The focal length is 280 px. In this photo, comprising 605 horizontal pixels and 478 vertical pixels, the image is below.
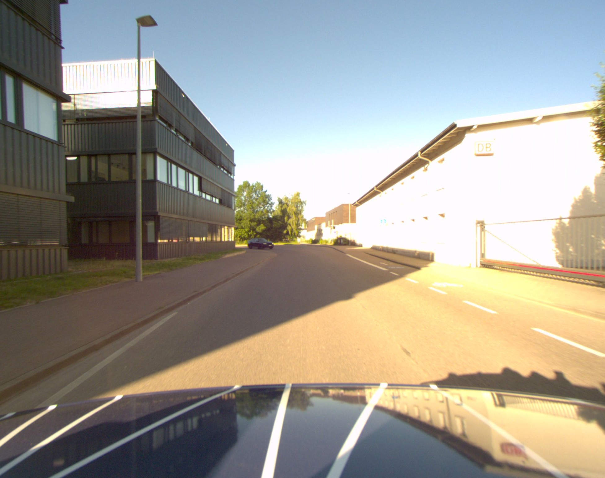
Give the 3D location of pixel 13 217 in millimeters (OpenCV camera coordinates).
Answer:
(-8371, -639, 7753)

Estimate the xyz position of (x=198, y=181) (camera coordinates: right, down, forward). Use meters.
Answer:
(-8.22, -4.46, 21.71)

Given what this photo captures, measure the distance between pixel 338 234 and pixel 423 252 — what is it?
3829cm

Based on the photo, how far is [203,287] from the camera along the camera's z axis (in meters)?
9.34

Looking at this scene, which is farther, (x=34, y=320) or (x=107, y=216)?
(x=107, y=216)

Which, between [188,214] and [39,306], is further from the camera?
[188,214]

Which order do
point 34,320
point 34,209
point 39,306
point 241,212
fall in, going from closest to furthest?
point 34,320
point 39,306
point 34,209
point 241,212

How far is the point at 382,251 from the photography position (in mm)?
28276

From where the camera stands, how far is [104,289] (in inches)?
334

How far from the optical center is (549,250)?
13.4 metres

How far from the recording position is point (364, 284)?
33.0 feet

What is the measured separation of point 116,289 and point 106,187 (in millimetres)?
9776

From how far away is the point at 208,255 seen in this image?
816 inches

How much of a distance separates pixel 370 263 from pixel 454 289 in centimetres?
899

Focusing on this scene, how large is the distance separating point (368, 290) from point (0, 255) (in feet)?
35.0

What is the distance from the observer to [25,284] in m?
7.71

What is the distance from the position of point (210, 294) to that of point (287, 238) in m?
62.5

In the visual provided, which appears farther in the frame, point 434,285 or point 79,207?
point 79,207

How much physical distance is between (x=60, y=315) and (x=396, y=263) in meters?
16.4

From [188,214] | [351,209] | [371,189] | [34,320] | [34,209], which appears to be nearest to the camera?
[34,320]

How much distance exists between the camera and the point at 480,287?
31.3 feet

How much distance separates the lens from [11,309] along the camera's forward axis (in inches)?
231

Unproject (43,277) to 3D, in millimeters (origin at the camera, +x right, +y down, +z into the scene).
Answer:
(-8355, 1225, 8661)
